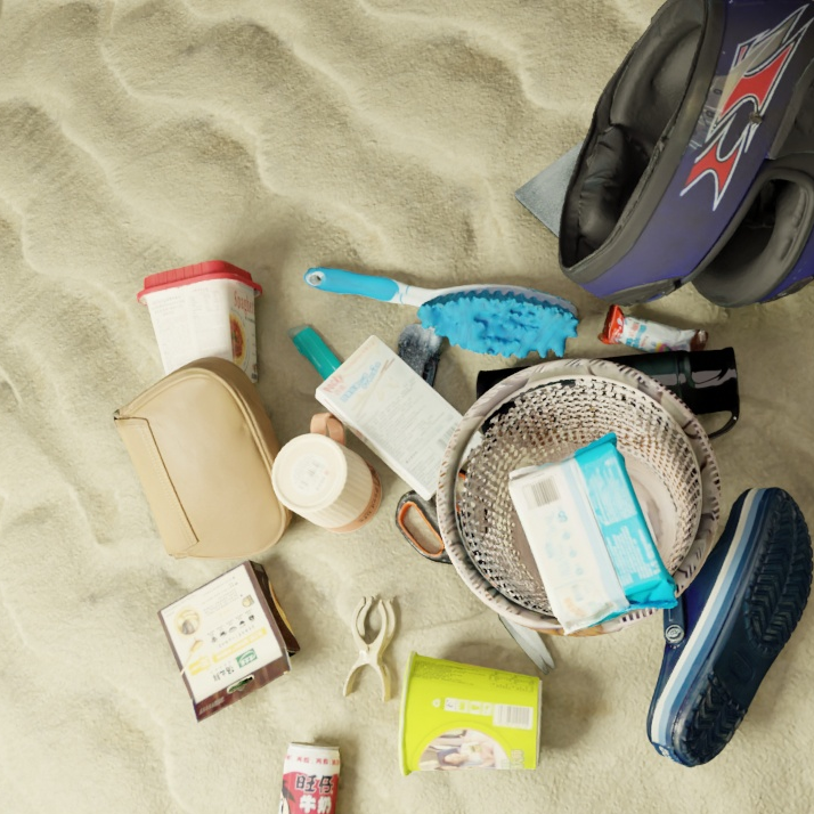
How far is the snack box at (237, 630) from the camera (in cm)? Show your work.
Endpoints: (177, 665), (281, 609)
Physical span ≈ 11.9 cm
Span in the image = √((281 − 177)² + (665 − 609)²) = 118 px
Focal length ≈ 1050 px
Distance = focal length × physical span / span in the image = 1050 × 11.9 / 118 = 105.9 cm
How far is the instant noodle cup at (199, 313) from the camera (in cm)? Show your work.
Endpoints: (137, 294), (261, 294)
Physical span ≈ 13.4 cm
Span in the image = 261 − 137 = 124 px
Distance = focal length × physical span / span in the image = 1050 × 13.4 / 124 = 113.5 cm
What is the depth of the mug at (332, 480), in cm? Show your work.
Endpoints: (289, 441), (369, 520)
Physical span ≈ 11.3 cm
Span in the image = √((369 − 289)² + (520 − 441)²) = 112 px
Distance = focal length × physical span / span in the image = 1050 × 11.3 / 112 = 105.9 cm
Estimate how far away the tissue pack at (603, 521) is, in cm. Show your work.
Endpoints: (600, 437), (668, 609)
Physical span ≈ 13.9 cm
Span in the image = √((668 − 600)² + (609 − 437)²) = 185 px
Distance = focal length × physical span / span in the image = 1050 × 13.9 / 185 = 78.9 cm
